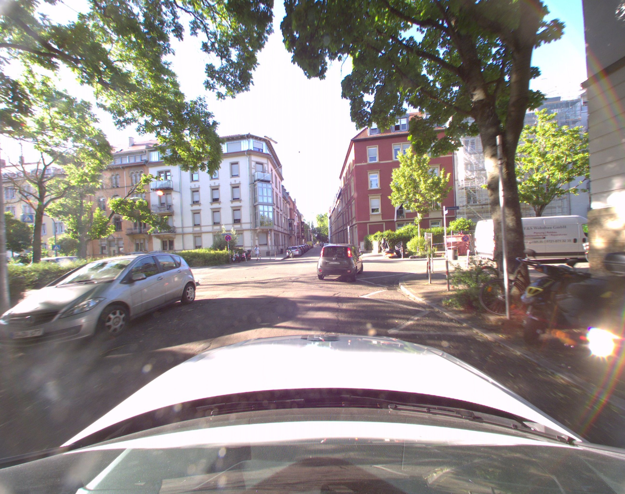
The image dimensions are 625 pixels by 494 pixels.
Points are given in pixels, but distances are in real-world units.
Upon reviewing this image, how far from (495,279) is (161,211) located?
39.7m

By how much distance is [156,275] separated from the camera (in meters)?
5.71

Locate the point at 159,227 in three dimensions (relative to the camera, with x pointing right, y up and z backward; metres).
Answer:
(-19.25, 2.19, -28.57)

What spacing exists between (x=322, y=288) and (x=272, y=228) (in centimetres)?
2645

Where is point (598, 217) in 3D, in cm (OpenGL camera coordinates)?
(674, 66, -560)

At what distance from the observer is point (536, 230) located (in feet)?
39.4

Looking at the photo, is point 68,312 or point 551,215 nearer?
point 68,312

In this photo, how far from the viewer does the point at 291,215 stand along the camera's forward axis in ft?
189

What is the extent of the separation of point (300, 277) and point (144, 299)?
6256 mm

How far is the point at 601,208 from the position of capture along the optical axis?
18.1 feet

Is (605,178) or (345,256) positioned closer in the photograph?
(605,178)

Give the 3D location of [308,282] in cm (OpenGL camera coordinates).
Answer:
(-33, -142, -900)

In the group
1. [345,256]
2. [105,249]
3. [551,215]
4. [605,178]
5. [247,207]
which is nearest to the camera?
[605,178]

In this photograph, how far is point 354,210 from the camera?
108ft

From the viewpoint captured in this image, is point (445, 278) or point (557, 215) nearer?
point (445, 278)

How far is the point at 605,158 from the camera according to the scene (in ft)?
17.9

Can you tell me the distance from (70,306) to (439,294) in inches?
316

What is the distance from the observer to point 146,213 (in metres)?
28.8

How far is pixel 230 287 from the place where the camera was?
30.3ft

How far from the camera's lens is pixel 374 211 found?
35.2 m

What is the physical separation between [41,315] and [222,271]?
11.3 metres

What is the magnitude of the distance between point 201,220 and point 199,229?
122cm

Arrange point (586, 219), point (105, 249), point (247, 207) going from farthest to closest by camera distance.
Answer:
point (105, 249), point (247, 207), point (586, 219)
